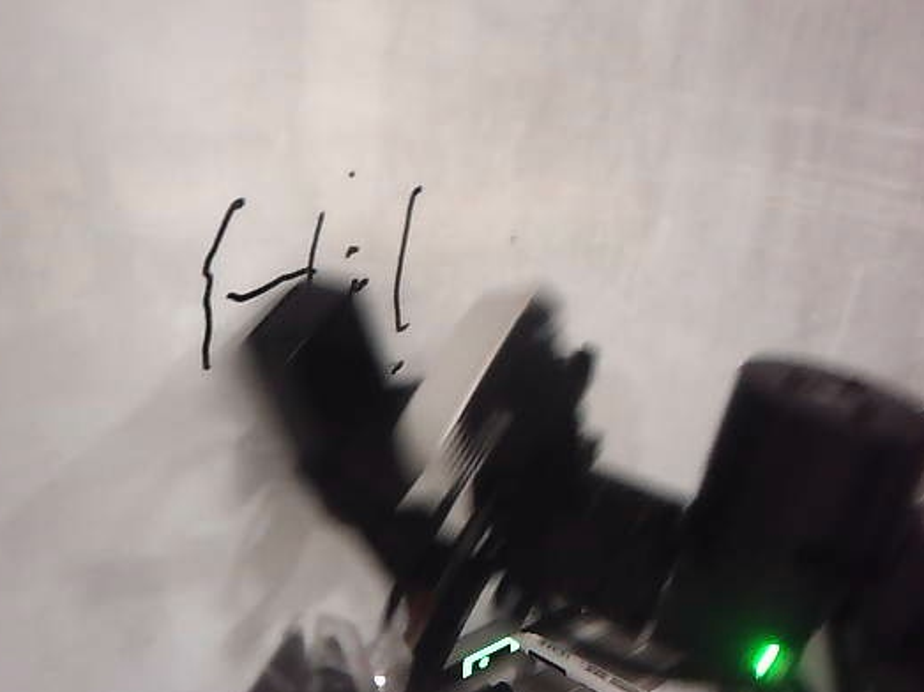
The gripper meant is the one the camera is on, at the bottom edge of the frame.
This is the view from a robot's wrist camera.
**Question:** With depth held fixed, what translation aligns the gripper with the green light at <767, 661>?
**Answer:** right: 5.4 inches / down: 5.8 inches

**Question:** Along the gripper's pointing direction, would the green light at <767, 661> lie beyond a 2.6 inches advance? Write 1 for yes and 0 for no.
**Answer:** 1

